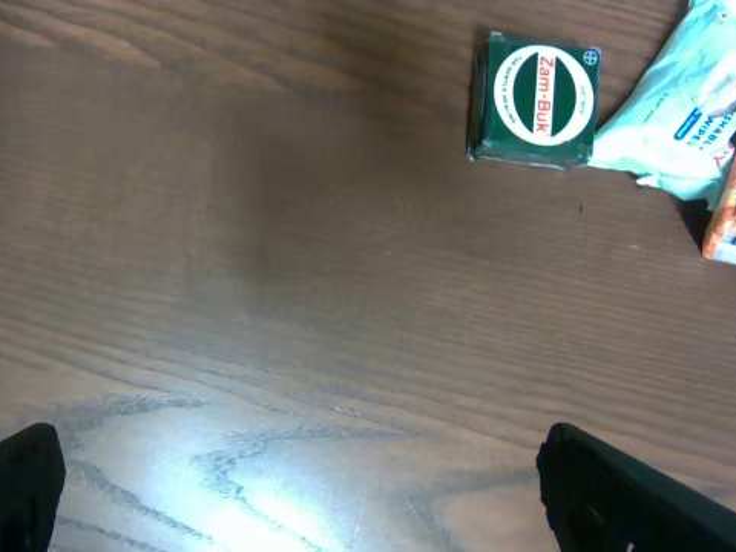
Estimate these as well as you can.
[request] from the fingertips, is the box located at (535, 77) under 0.39 m away
True or false?
[reply] true
[request] Based on this wrist cam shot, is the teal wipes pack located at (713, 75) left of where the TCP is now? True or false?
[reply] false
[request] Teleop question: on the wrist feed, do I drive up or down to aim at the teal wipes pack located at (713, 75)?
[reply] up
[request] Robot self-check: advance 0.1 m in gripper direction; still short of the teal wipes pack located at (713, 75)? True or false?
[reply] true
